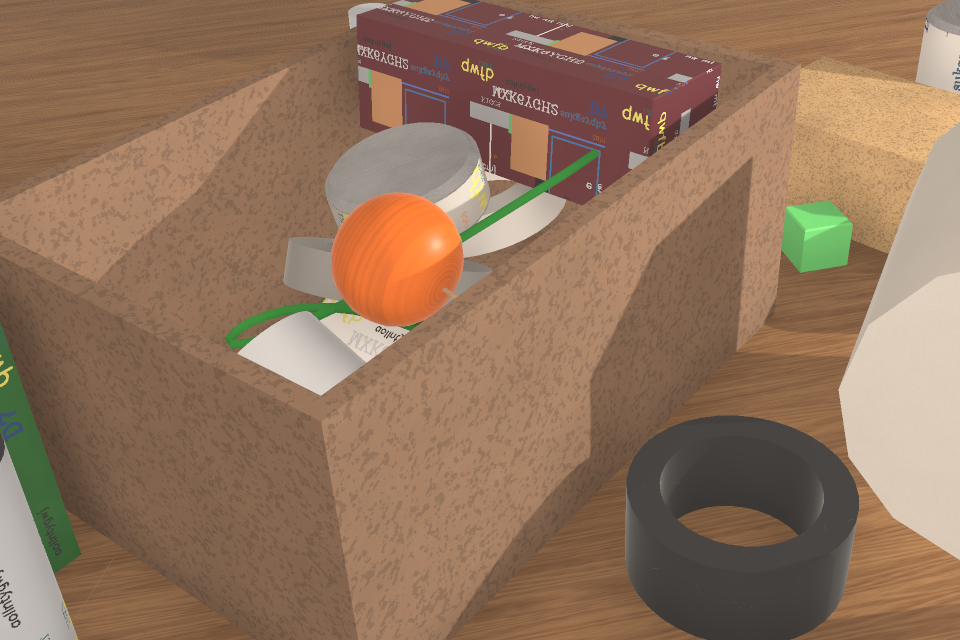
Which has the larger depth value, the point at 289,540 or the can at 413,169? -> The can at 413,169.
Could you figure out which of the cube at 816,236 and the point at 323,23 is farther away? -> The point at 323,23.
is the point at 38,154 closer than 24 inches to the camera -> No.
How far away from the viewer does the point at 150,296 sit? Say it as you would aloud. -> Twenty-six inches.
Between the box at 529,89 and the point at 38,154, what's the distance? Say it as you would aloud. -> Twenty-two inches.
How far does the camera sit from the box at 529,89? Say it as you would aloud. -> Twenty-five inches.
Depth reading at the point at 77,406? Say it as you would aloud. -> Twenty-two inches.
